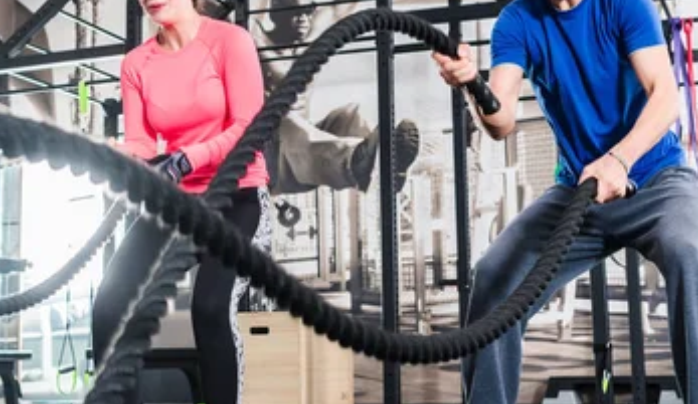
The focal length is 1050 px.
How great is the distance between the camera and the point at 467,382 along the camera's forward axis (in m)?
2.40

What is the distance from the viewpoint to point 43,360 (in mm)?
8330

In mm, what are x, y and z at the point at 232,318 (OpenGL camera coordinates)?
(-262, -262, -2345)

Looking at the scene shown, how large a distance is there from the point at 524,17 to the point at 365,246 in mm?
5113

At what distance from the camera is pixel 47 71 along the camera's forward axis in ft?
27.8

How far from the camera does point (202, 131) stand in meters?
2.41

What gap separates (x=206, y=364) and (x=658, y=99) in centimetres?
112

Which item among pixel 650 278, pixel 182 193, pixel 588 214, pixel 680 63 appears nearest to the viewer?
pixel 182 193

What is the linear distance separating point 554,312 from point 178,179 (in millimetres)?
5144

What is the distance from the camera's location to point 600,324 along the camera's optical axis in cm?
436

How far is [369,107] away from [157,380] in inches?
98.1

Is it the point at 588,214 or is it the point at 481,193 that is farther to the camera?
the point at 481,193

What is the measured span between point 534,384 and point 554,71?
481cm

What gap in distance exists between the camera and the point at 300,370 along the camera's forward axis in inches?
196

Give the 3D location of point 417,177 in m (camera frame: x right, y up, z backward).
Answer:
(0.48, 0.17, -7.42)

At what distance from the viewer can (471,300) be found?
236cm

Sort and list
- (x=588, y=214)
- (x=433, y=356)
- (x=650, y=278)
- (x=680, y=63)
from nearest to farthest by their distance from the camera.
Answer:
1. (x=433, y=356)
2. (x=588, y=214)
3. (x=680, y=63)
4. (x=650, y=278)

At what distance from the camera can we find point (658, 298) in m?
6.77

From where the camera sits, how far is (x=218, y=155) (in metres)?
2.23

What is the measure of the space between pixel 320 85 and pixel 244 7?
5.96 feet

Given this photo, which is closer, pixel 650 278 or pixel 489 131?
pixel 489 131

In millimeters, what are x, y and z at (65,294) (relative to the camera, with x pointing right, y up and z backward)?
(-2221, -725, -8137)
